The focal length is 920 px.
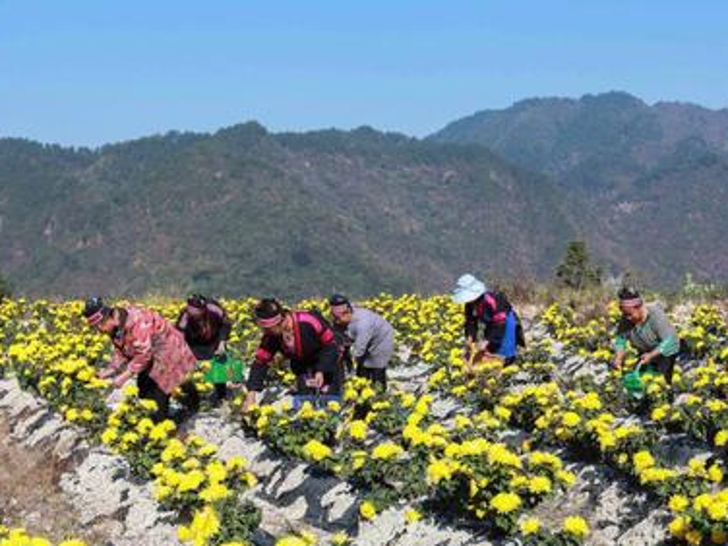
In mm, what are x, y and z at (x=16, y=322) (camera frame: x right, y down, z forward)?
(-7164, 1035, 19321)

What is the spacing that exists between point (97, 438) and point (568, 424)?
5.14m

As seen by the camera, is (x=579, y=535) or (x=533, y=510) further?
(x=533, y=510)

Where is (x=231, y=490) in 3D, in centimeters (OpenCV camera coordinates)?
(-107, 177, 744)

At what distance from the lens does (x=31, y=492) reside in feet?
30.7

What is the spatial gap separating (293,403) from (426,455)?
191cm

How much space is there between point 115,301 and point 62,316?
1.44m

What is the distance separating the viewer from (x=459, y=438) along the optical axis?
877cm

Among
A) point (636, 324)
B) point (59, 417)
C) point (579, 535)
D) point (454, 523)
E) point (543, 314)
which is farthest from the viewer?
point (543, 314)

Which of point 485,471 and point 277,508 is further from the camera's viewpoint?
point 277,508

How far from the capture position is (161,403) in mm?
10095

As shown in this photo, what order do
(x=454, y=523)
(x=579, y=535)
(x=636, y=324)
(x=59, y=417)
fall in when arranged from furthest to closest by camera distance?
(x=59, y=417), (x=636, y=324), (x=454, y=523), (x=579, y=535)

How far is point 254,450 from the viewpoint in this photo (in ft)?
32.6

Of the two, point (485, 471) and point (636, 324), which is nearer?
point (485, 471)

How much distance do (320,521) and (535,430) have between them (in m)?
2.68

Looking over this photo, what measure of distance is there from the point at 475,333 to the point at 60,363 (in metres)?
5.51

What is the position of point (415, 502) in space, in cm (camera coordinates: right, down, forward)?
(44, 199, 784)

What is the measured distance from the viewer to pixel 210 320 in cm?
1049

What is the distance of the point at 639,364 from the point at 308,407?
3.47 metres

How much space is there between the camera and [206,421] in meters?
11.0

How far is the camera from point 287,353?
8991 millimetres

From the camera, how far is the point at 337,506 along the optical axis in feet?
26.9

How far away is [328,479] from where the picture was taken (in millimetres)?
8670
